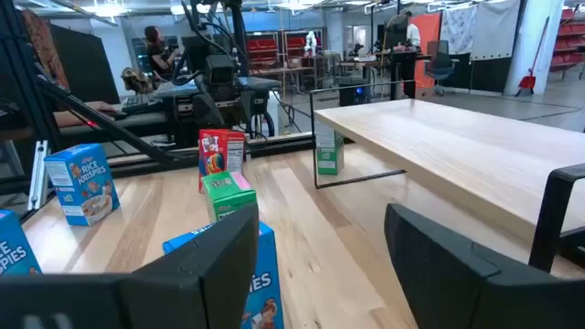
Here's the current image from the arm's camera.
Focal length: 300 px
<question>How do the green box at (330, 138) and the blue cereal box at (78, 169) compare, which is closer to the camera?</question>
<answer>The blue cereal box.</answer>
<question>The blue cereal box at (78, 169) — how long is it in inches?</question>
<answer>~4.9 in.</answer>
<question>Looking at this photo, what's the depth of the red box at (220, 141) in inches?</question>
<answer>~19.4 in.</answer>
